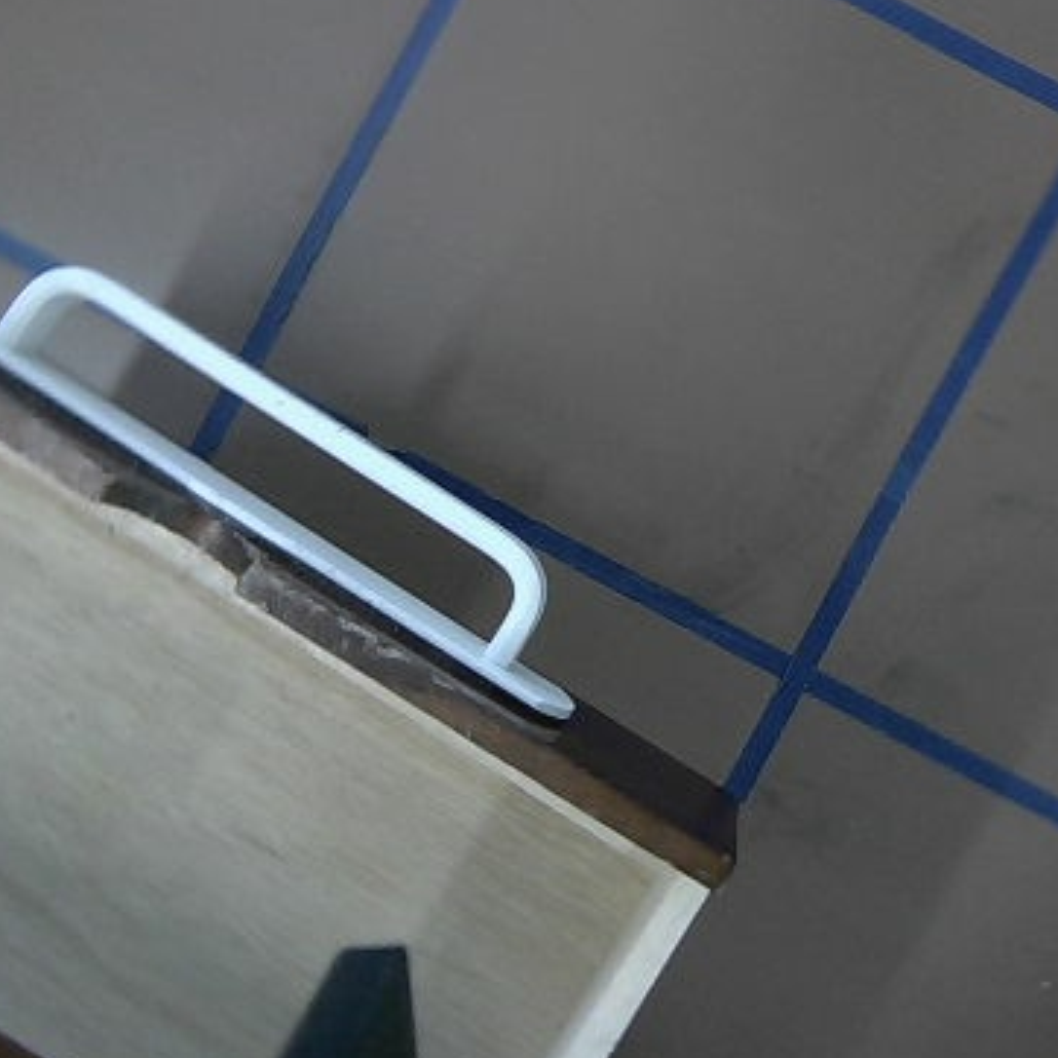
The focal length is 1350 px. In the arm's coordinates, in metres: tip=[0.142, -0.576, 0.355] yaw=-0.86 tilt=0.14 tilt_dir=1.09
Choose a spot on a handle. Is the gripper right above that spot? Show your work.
Handle: at (39, 308)
Going straight down, the gripper lands at: (801, 653)
Offset right in the image ≈ -0.207 m
Offset up in the image ≈ 0.114 m
Image right, in the arm's axes = (cos(yaw), sin(yaw)) = (cos(-0.86), sin(-0.86)) = (0.652, -0.758)
Image up, in the arm's axes = (-sin(yaw), cos(yaw)) = (0.758, 0.652)
Move = offset right × image right + offset up × image up = -0.207 × (0.652, -0.758) + 0.114 × (0.758, 0.652) = (-0.049, 0.231) m
Goal = tip + move = (0.142, -0.576) + (-0.049, 0.231) = (0.093, -0.345) m
Length of the move = √((-0.049)² + 0.231²) = 0.236 m
Lined up (within 0.02 m)? 0.236 ≥ 0.02, so no
